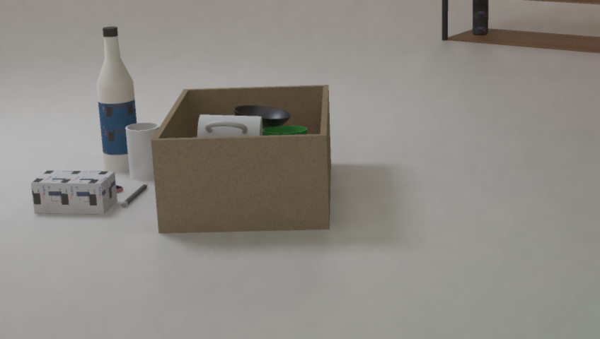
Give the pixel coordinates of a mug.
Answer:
(141, 150)

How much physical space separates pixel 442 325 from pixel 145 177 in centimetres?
89.0

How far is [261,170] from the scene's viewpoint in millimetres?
1820

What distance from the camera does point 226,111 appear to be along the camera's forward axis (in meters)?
2.193

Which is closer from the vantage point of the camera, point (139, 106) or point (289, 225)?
point (289, 225)

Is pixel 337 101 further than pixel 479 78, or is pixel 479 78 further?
pixel 479 78

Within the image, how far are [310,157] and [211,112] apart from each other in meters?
0.446

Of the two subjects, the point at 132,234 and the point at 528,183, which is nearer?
the point at 132,234

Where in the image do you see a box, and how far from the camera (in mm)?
(74, 192), 1966 mm

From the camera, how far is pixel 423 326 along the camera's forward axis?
1462mm

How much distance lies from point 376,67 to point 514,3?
52.81 inches

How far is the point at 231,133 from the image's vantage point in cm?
189.9

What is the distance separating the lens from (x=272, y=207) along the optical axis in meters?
1.839

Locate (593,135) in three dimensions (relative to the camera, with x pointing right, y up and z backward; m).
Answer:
(0.654, 0.075, -2.359)

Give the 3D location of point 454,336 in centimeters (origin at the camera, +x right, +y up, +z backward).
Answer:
(20.8, -22.6, -143.0)

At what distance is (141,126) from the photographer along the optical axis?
86.55 inches

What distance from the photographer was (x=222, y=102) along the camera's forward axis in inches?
86.13

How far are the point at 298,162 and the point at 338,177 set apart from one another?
0.332 meters

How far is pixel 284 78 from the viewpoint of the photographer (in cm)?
308.0
